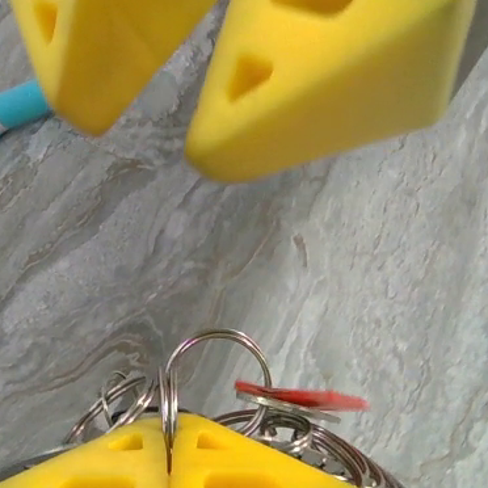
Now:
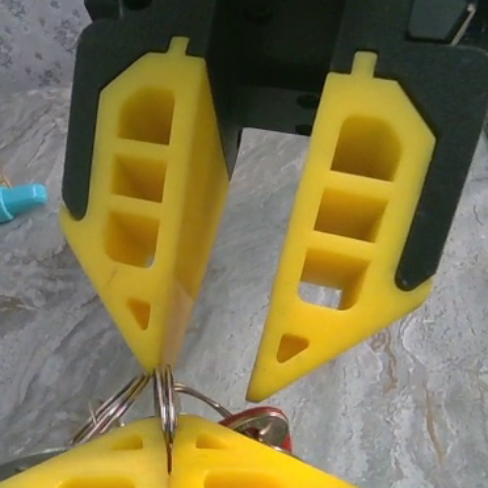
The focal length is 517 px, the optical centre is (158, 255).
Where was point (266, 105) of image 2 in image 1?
moved
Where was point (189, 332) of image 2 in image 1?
[313, 181]
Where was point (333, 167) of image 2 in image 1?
moved
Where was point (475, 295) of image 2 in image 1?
out of view
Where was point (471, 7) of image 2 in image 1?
moved
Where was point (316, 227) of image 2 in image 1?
moved
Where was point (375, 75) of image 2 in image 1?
out of view
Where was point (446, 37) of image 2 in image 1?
moved
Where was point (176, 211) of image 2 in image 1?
moved
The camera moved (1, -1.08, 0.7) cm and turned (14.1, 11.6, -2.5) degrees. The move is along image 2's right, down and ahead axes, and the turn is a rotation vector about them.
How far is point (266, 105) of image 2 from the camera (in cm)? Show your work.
Same point in image 1: it moved, so can't triangulate
Depth by eye ≈ 13.8 cm
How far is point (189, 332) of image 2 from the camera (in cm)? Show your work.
Same point in image 1: (313, 181)
Lens distortion: small
Corrected for the turn = (313, 181) rotated by (-14.1, -11.6, 2.5) degrees = (203, 314)
Parallax in y = 314 − 332 = -18 px
Pixels from centre = 314 − 255 = 59 px
Depth = (focal length × move down − pixels from centre × move ahead) ÷ parallax = (517 × (-1.08) − 59 × 0.7) ÷ (-18) = (-558.36 − 41.3) ÷ (-18) = -599.66 ÷ (-18) = 33.3 cm
